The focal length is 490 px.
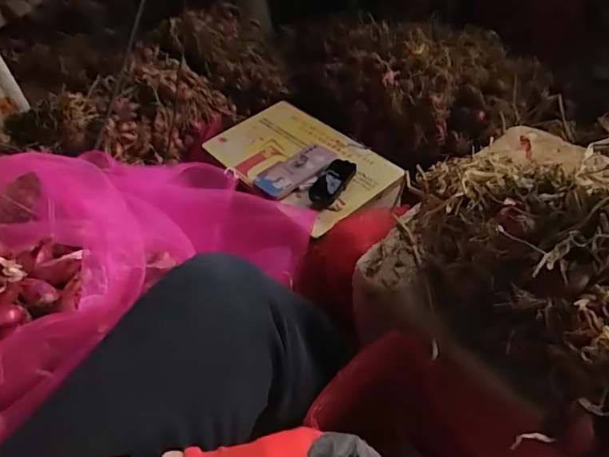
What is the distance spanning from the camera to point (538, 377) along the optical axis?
45.1 centimetres

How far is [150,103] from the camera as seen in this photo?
1137mm

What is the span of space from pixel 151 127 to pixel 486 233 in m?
0.852

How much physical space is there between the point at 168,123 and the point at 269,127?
0.765 feet

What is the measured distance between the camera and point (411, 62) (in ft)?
3.654

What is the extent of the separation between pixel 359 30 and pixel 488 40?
1.095 ft

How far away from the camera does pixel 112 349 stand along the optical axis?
1.315 ft

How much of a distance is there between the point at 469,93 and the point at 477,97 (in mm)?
18

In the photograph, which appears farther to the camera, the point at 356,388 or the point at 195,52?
the point at 195,52

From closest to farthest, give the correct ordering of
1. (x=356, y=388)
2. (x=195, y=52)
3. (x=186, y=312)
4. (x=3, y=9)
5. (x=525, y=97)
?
(x=186, y=312) → (x=356, y=388) → (x=525, y=97) → (x=195, y=52) → (x=3, y=9)

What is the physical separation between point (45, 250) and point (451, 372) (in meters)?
0.462

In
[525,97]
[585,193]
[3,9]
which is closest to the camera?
[585,193]

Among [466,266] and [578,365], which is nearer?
[578,365]

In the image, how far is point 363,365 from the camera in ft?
1.857

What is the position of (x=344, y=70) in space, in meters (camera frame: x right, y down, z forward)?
(0.097, -0.382, 1.176)

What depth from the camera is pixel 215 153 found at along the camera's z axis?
1076 millimetres

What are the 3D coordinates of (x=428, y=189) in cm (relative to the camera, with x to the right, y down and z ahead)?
(14.1, -4.4, 54.8)

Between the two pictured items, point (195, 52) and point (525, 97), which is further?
point (195, 52)

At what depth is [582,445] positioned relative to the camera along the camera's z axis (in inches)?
15.48

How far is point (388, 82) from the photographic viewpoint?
1027mm

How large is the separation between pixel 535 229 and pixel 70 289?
1.513 feet

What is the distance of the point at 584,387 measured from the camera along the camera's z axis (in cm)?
41.1

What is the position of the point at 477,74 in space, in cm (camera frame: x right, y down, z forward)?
(40.5, -36.0, 112.5)
